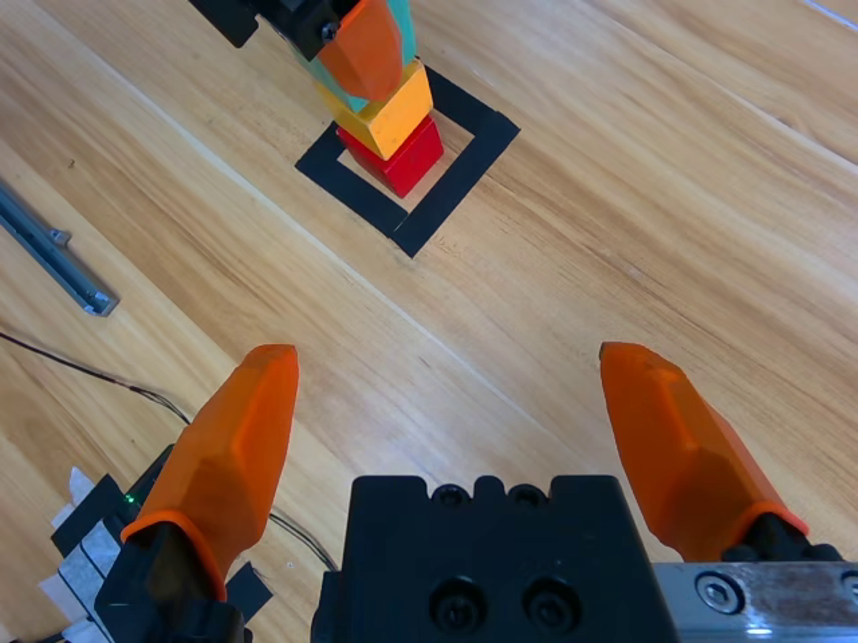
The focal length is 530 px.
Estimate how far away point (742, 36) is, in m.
0.301
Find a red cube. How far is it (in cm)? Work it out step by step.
Pixel: (400, 173)
Edge pixels: (359, 164), (442, 153)
Size in pixels = √((442 - 359)² + (164 - 153)²) = 84 px
Real size ≈ 5.0 cm
Depth = focal length × real size / size in pixels = 530 × 5.0 / 84 = 31.5 cm
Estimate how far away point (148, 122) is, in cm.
36.2
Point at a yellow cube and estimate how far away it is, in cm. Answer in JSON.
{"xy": [382, 126], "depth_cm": 25.5}
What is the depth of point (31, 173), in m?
0.373
